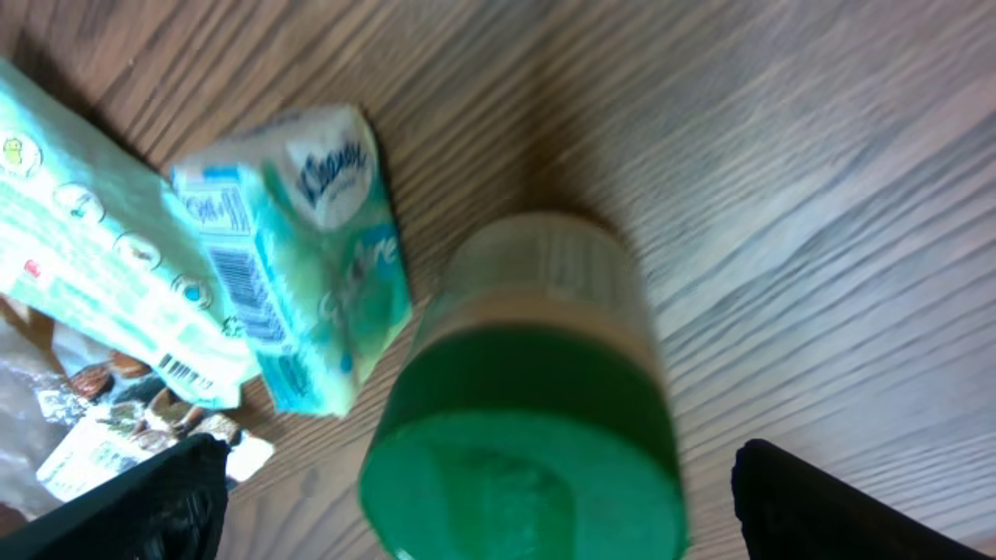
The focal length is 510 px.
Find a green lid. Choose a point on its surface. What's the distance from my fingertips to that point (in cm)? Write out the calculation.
Where the fingertips would meet: at (492, 462), depth: about 9.5 cm
Green lid: at (520, 467), depth: about 8.6 cm
Forward = object depth - fingertip depth = 8.6 - 9.5 = -0.9 cm
Right of the fingertips: about 0.5 cm
Down from the fingertips: about -0.2 cm
Total distance = sqrt(forward^2 + right^2 + down^2) = sqrt((-0.9)^2 + 0.5^2 + (-0.2)^2) = 1.0 cm
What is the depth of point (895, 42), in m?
0.119
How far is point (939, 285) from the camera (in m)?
0.147
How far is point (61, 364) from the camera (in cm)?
19.2
